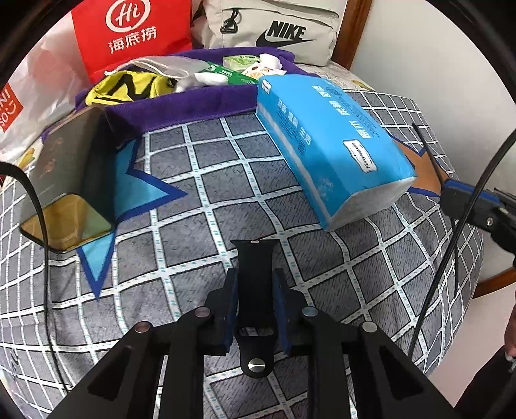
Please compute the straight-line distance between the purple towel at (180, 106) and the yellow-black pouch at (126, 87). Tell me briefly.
Approximately 94 mm.
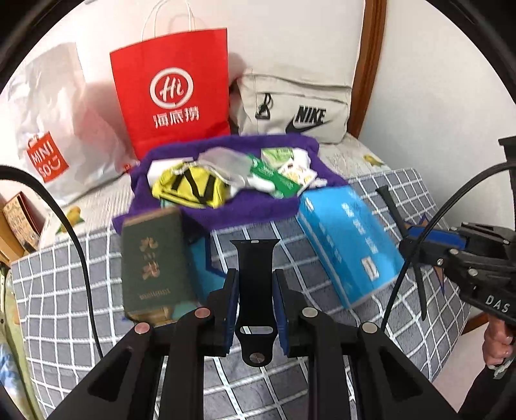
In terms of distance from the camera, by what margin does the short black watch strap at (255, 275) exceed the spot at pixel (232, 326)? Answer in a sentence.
The gap is 39 mm.
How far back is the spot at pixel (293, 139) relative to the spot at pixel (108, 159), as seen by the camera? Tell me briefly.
About 99 mm.
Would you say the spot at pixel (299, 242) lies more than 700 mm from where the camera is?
No
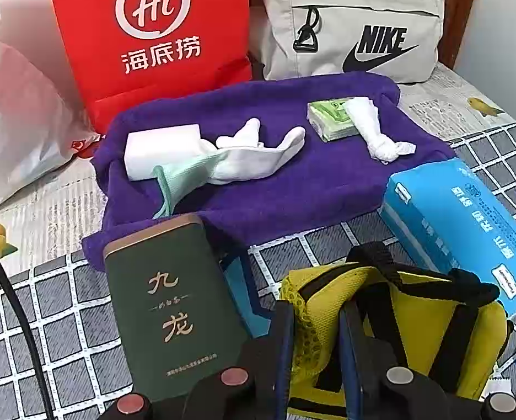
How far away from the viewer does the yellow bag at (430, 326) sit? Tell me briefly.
Close to 118 mm.
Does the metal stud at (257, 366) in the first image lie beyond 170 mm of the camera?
No
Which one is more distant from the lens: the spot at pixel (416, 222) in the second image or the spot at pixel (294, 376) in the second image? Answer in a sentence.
I think the spot at pixel (416, 222) in the second image.
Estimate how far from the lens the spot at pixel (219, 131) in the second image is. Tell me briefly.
Maybe 393 mm.
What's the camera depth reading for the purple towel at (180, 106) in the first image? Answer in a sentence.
It's roughly 170 mm from the lens.
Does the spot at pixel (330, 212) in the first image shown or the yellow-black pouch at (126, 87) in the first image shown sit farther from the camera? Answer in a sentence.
The yellow-black pouch at (126, 87) in the first image shown is deeper.
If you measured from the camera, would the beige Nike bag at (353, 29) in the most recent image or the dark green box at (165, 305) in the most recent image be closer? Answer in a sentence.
The dark green box is closer to the camera.
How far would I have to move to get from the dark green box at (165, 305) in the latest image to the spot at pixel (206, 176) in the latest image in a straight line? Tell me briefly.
Around 133 mm, point to point.
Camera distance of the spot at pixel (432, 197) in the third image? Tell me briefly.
250 mm from the camera.
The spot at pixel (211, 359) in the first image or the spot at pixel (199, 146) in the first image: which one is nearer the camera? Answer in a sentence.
It's the spot at pixel (211, 359) in the first image.
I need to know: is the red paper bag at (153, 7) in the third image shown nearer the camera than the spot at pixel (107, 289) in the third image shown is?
No
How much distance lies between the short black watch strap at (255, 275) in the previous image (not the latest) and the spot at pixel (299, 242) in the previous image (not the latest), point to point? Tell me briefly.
~169 mm
